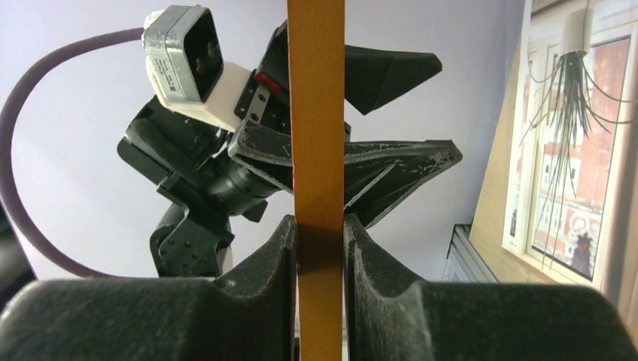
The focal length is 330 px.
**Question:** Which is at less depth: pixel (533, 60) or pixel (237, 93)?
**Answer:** pixel (237, 93)

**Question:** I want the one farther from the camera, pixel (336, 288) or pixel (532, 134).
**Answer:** pixel (532, 134)

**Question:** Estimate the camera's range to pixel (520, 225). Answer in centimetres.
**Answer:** 49.8

